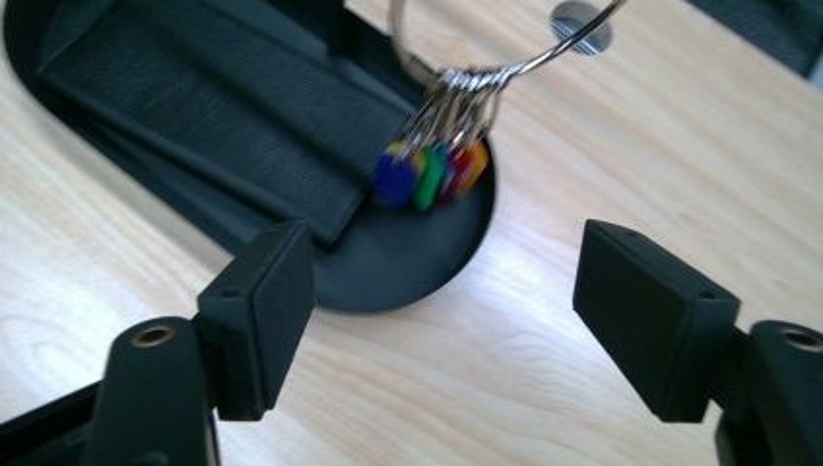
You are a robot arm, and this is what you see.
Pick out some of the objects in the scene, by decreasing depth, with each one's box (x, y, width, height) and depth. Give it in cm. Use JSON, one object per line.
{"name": "black leather wallet", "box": [41, 0, 365, 245], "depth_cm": 24.3}
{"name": "black tray", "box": [4, 0, 491, 313], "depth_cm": 24.2}
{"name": "colorful key tag", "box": [413, 148, 33, 64], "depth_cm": 23.6}
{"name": "colorful key tag", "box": [373, 142, 54, 66], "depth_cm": 22.7}

